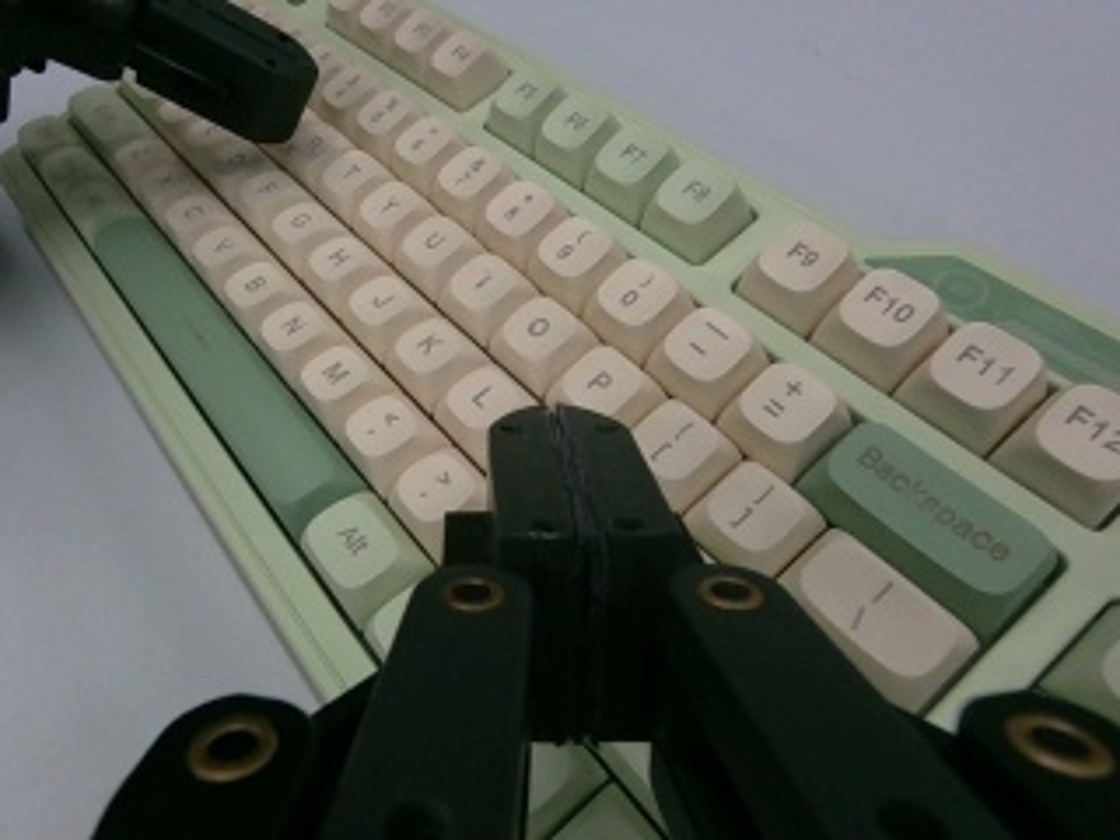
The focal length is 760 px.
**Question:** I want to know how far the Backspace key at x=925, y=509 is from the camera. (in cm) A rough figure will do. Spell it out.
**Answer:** twelve centimetres

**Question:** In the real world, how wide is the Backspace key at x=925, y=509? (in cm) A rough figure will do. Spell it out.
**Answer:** two centimetres

